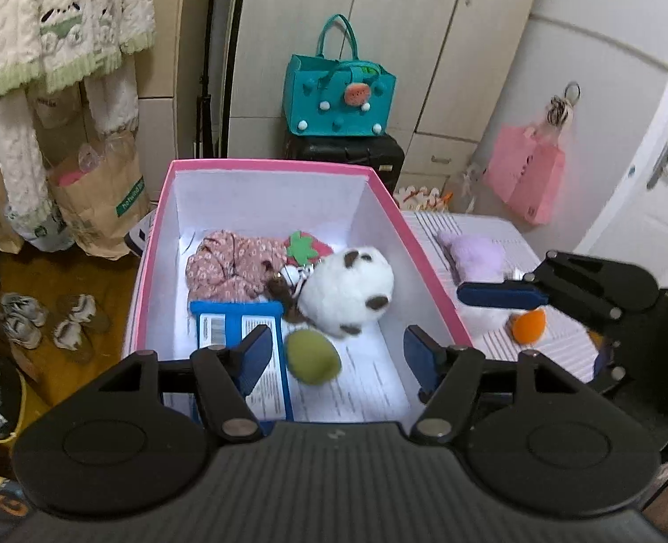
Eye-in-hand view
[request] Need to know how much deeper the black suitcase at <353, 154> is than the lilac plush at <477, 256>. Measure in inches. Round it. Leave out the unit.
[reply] 20
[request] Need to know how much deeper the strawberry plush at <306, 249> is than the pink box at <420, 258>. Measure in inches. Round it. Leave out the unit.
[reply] 3
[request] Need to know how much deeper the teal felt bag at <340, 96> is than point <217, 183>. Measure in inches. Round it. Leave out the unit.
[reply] 20
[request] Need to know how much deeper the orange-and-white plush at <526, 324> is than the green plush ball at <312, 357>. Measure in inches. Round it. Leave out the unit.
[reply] 3
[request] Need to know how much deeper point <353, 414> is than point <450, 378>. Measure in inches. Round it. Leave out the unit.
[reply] 7
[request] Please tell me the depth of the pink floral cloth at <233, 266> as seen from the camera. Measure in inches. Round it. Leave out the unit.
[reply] 12
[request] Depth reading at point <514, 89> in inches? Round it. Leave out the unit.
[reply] 41
